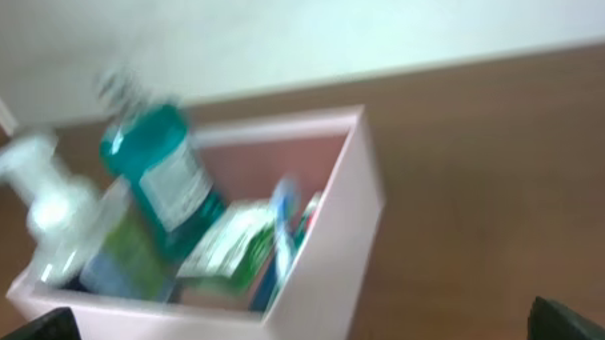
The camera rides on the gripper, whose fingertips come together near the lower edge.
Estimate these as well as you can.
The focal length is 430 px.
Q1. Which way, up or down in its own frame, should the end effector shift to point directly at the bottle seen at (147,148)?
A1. down

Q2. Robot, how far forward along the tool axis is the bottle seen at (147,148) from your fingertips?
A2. 24.6 cm

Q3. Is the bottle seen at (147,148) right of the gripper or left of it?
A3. left

